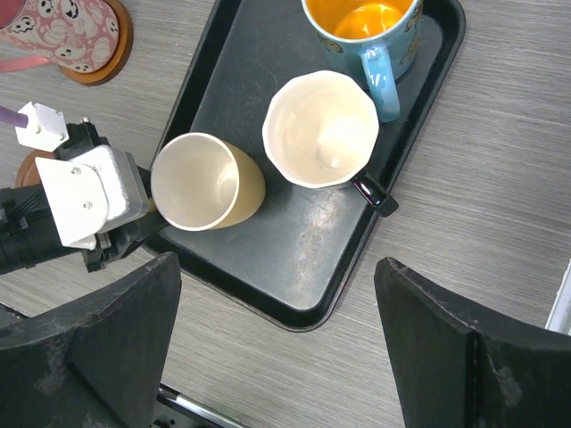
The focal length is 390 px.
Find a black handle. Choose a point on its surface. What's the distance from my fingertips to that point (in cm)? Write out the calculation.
Where the fingertips would meet: at (276, 265), depth ≈ 14.9 cm
Black handle: at (379, 200), depth ≈ 27.8 cm
Forward = object depth - fingertip depth = 27.8 - 14.9 = 12.9 cm
Right of the fingertips ≈ 7.2 cm
Down from the fingertips ≈ -3.1 cm
Distance = √(forward² + right² + down²) = √(12.9² + 7.2² + (-3.1)²) = 15.1 cm
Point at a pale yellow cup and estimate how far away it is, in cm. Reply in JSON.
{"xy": [187, 195], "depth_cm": 34.4}
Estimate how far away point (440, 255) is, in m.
0.36
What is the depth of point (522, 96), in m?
0.34
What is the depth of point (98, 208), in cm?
22.6
